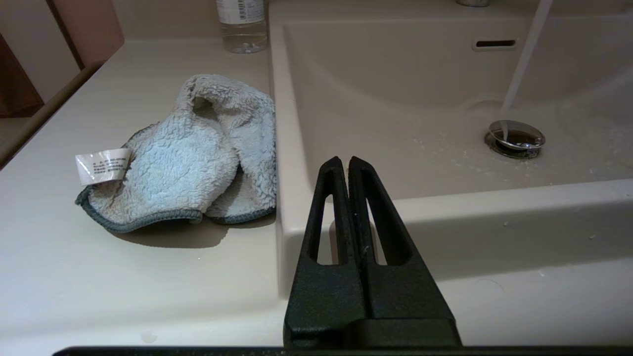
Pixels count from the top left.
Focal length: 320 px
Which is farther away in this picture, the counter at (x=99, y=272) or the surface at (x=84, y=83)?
surface at (x=84, y=83)
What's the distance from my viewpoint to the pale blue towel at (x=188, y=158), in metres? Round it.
0.20
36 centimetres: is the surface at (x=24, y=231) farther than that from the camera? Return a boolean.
false
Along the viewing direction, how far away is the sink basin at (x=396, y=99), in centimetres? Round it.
44
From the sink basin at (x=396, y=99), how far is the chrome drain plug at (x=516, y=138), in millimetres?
157
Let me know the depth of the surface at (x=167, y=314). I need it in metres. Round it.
0.18
